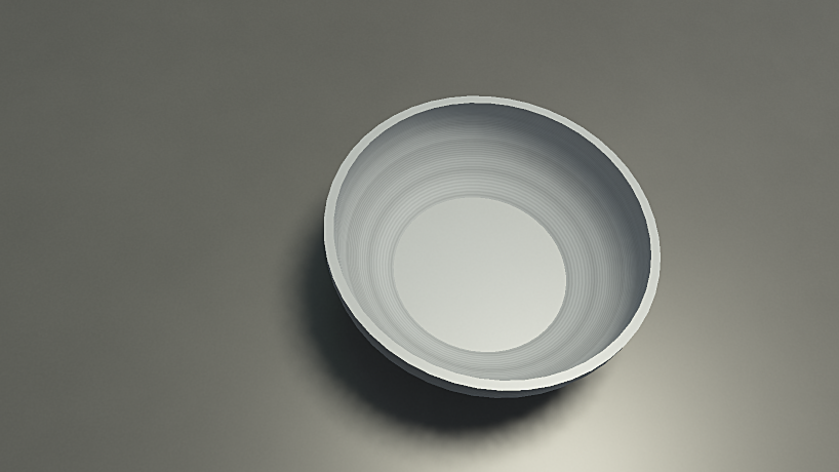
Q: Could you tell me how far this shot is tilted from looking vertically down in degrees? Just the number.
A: 31
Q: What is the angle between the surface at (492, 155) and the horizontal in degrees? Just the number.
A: 46
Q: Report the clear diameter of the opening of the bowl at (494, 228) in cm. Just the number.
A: 10
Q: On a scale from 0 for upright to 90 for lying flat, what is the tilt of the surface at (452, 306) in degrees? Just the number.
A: 90
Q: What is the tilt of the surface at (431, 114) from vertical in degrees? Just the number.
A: 5
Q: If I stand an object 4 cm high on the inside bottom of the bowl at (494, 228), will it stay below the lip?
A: no
